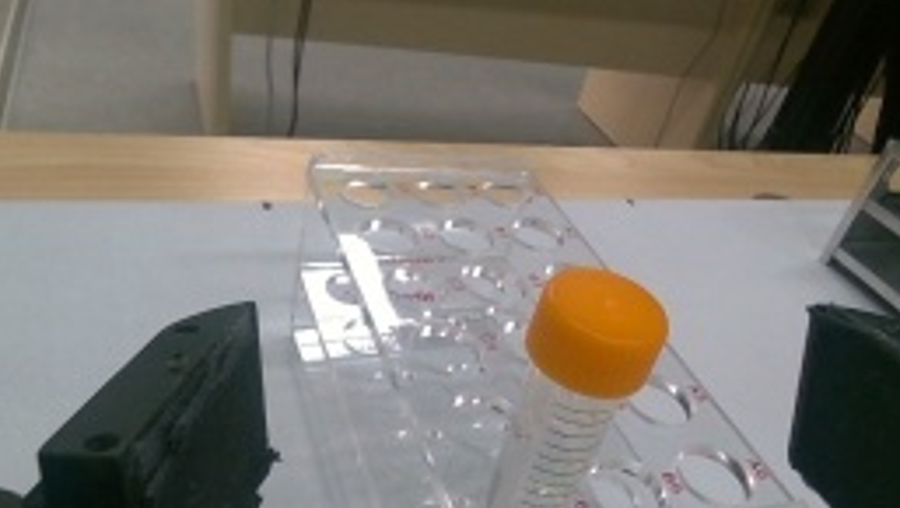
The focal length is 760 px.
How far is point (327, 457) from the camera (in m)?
0.24
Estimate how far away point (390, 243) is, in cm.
21.5
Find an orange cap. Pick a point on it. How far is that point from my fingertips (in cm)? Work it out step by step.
Where the fingertips would meet: at (518, 352), depth ≈ 11.2 cm
Orange cap: at (597, 327), depth ≈ 11.5 cm
Forward = object depth - fingertip depth = 11.5 - 11.2 = 0.3 cm
Right of the fingertips ≈ 1.2 cm
Down from the fingertips ≈ -0.4 cm
Straight-line distance = √(forward² + right² + down²) = √(0.3² + 1.2² + (-0.4)²) = 1.3 cm
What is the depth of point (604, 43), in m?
1.63
